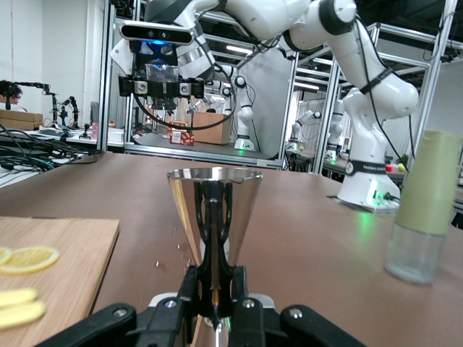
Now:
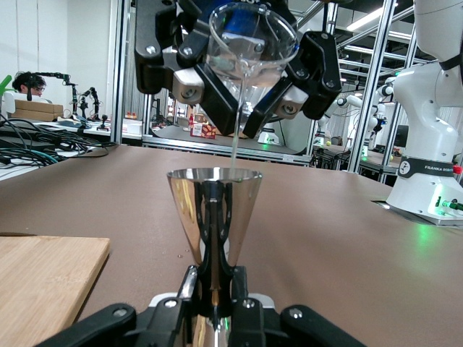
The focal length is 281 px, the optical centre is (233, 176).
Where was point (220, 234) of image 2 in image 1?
moved
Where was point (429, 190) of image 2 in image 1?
[367, 185]
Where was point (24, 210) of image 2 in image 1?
[44, 204]
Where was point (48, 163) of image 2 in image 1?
[46, 169]
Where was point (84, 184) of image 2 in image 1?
[84, 185]
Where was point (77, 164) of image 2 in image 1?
[71, 170]
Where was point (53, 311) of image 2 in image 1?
[96, 256]
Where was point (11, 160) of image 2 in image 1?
[14, 167]
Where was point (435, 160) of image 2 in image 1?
[371, 162]
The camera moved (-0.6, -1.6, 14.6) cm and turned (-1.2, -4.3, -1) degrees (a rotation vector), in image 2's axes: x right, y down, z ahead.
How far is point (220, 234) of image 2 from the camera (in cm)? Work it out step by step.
In image 1: it moved, so can't triangulate
Estimated depth ≈ 12.4 cm
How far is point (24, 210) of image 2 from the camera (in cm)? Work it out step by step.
In image 1: (44, 204)
Lens distortion: small
Corrected for the turn = (44, 204) rotated by (1.2, 4.3, 1) degrees = (73, 194)
Disparity in x = 73 - 24 = 49 px
Pixels from centre = 73 - 233 = -160 px
Depth = (focal length × move right - pixels from centre × move ahead) / disparity = (281 × (-0.6) - (-160) × 14.6) / 49 = (-168.6 - (-2336)) / 49 = 2167.4 / 49 = 44.2 cm
